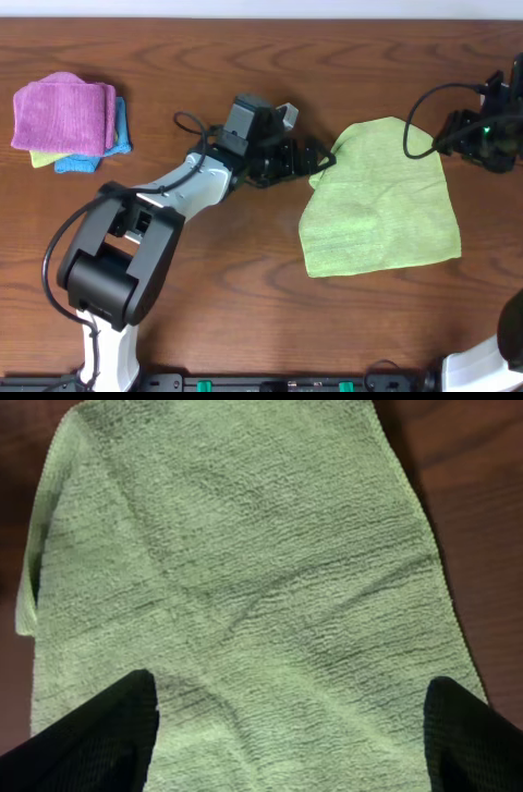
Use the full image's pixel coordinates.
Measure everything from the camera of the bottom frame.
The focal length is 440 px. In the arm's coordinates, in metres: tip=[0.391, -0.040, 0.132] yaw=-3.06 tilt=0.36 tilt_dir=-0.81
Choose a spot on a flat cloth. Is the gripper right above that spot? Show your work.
Flat cloth: pixel (240, 550)
Going straight down, the gripper lands at: (350, 576)
Error right in the picture ≈ -0.061 m
Error up in the picture ≈ 0.011 m
Picture right, in the arm's axes = (cos(yaw), sin(yaw)) = (cos(-3.06), sin(-3.06)) = (-0.997, -0.082)
Picture up, in the arm's axes = (-sin(yaw), cos(yaw)) = (0.082, -0.997)
Move = error right * picture right + error up * picture up = -0.061 * (-0.997, -0.082) + 0.011 * (0.082, -0.997) = (0.062, -0.006) m
New position = tip + move = (0.391, -0.040) + (0.062, -0.006) = (0.453, -0.046) m
Length of the move = sqrt(0.062^2 + (-0.006)^2) = 0.062 m
Lined up (within 0.02 m)? 0.062 >= 0.02, so no
